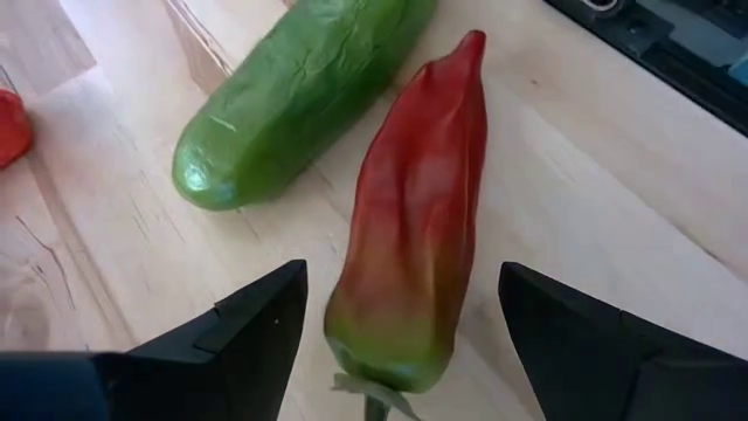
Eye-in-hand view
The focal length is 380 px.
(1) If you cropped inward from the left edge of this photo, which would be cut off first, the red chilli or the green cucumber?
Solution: the green cucumber
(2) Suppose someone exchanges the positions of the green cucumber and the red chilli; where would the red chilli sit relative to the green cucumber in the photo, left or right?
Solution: left
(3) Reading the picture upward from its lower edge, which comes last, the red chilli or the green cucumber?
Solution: the green cucumber
